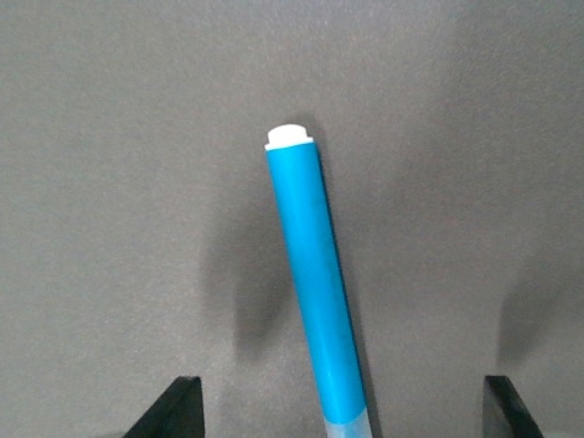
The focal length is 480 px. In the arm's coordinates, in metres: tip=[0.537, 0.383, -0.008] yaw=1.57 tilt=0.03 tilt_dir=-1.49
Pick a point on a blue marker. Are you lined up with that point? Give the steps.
Blue marker: pixel (320, 310)
Spot straight below the gripper: (333, 398)
Offset right in the picture ≈ -0.003 m
Offset up in the picture ≈ 0.033 m
Picture right, in the arm's axes = (cos(yaw), sin(yaw)) = (cos(1.57), sin(1.57)) = (0.001, 1.000)
Picture up, in the arm's axes = (-sin(yaw), cos(yaw)) = (-1.000, 0.001)
Move = offset right × picture right + offset up × picture up = -0.003 × (0.001, 1.000) + 0.033 × (-1.000, 0.001) = (-0.033, -0.003) m
Target = tip + move = (0.537, 0.383) + (-0.033, -0.003) = (0.504, 0.380) m
Distance to move = √((-0.033)² + (-0.003)²) = 0.033 m
Lined up (within 0.02 m)? 0.033 ≥ 0.02, so no
